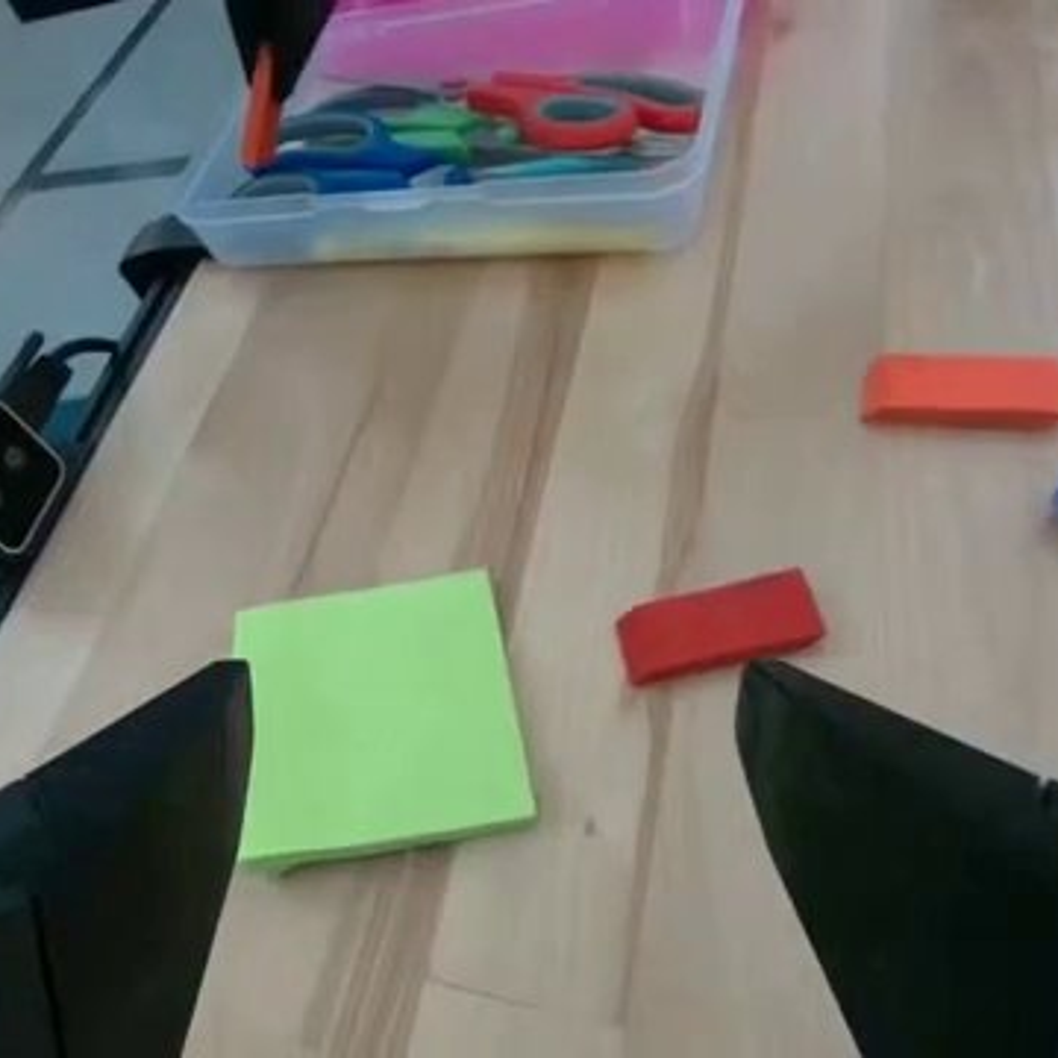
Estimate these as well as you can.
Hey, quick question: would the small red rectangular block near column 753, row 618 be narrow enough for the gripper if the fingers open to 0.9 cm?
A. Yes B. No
B
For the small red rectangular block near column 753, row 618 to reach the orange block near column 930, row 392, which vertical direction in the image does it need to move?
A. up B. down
A
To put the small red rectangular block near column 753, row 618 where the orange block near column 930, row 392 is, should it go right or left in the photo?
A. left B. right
B
